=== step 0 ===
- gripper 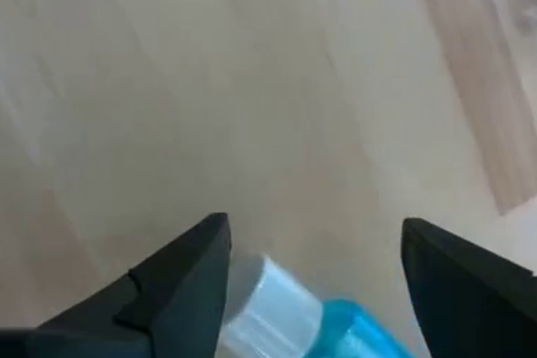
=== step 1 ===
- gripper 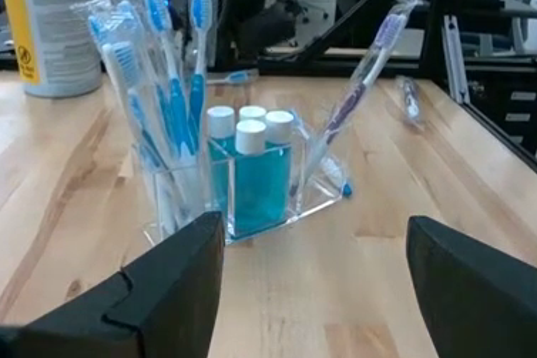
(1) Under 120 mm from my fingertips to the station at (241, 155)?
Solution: no
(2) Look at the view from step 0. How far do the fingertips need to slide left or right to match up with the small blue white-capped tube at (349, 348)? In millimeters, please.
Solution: right 9
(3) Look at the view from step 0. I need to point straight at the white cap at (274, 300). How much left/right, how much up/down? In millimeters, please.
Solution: left 10; down 18
